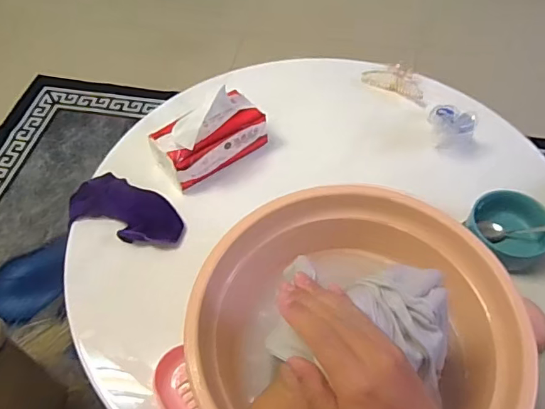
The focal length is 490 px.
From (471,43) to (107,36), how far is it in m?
1.440

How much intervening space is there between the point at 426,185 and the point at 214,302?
1.488ft

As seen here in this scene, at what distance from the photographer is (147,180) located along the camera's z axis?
0.795 meters

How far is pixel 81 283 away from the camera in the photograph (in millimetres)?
703

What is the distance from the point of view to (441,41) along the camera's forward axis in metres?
1.854

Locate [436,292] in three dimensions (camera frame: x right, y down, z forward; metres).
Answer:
(0.155, 0.083, 0.462)

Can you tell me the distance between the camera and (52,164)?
4.575 feet

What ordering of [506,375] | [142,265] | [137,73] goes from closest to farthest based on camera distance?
[506,375] → [142,265] → [137,73]

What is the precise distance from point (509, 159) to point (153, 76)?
4.045 feet

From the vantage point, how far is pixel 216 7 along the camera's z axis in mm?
2021

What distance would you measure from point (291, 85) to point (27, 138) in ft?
3.121

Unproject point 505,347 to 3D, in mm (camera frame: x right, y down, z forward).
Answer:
(253, 156, 530)

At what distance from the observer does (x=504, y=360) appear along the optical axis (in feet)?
1.724

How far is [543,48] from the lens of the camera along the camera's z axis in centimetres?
187.7

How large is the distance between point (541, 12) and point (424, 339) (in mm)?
1870

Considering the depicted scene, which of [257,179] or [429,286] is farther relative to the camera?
[257,179]

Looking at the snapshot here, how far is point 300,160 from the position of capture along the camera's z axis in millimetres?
860

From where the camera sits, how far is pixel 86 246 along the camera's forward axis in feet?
2.375

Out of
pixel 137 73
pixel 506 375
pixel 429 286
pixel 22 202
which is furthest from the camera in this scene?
pixel 137 73

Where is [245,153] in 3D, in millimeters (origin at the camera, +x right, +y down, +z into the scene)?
(-46, -88, 833)

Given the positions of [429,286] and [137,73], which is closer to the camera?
[429,286]

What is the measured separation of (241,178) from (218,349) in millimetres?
347

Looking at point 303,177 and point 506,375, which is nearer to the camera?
point 506,375
